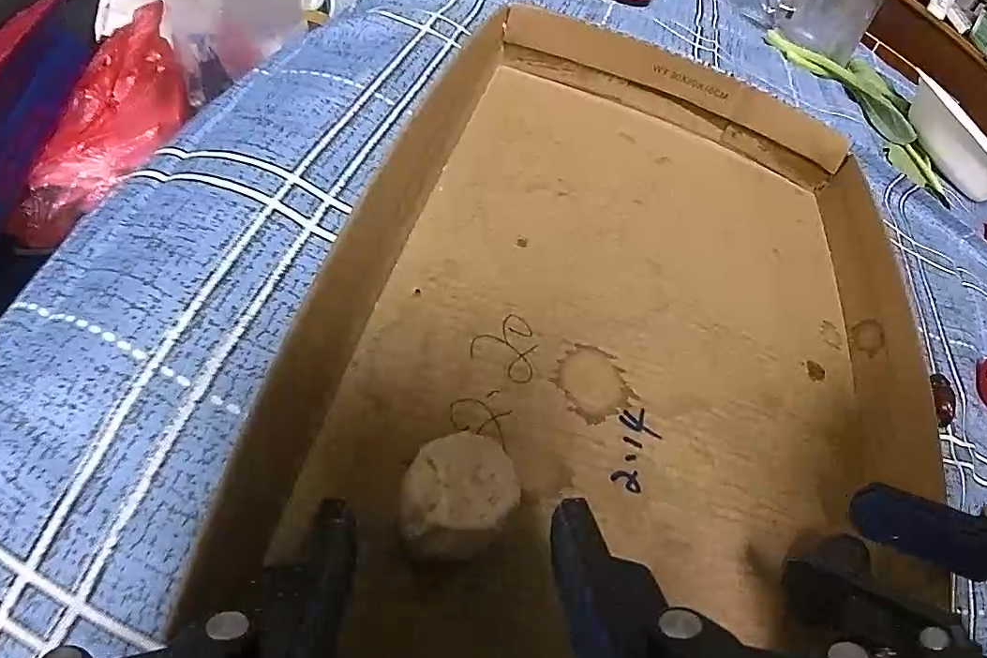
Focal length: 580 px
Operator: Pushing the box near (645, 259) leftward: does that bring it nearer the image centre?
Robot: yes
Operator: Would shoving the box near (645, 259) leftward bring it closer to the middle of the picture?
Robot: yes
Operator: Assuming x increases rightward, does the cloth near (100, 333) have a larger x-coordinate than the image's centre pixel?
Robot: no
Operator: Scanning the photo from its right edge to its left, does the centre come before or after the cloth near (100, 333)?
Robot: before
